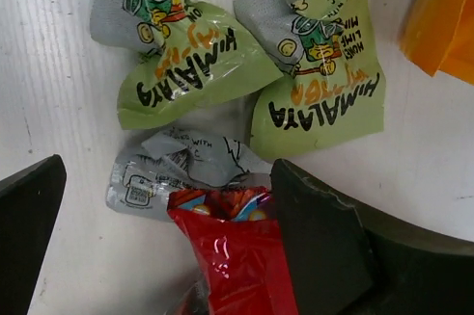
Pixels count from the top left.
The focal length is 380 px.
The Euclidean distance from the gripper fingertips to the green sachet at pixel (203,61) is 71 mm.
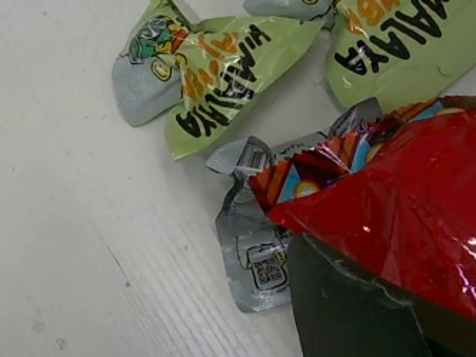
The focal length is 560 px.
The Euclidean distance from the gripper fingertips to the red chip bag at pixel (475,203) is 94 mm.
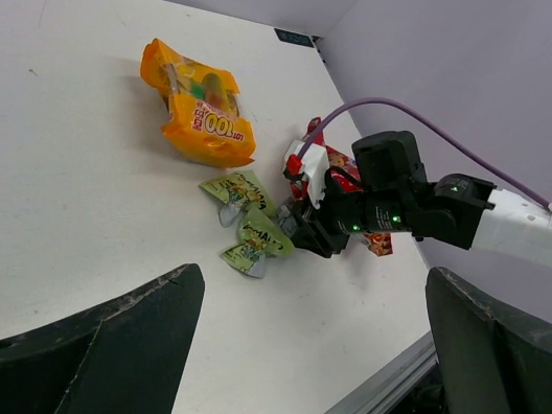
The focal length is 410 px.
The Euclidean distance from the gripper fingertips to the green sachet at pixel (263,239) is 442 mm.
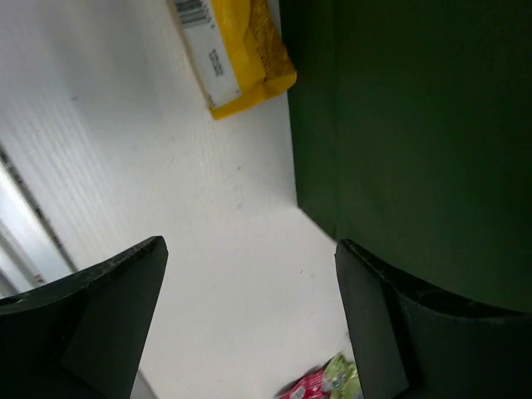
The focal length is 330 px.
The Euclidean distance from the gripper fingertips to the yellow packet at pixel (243,66) is 109 mm.
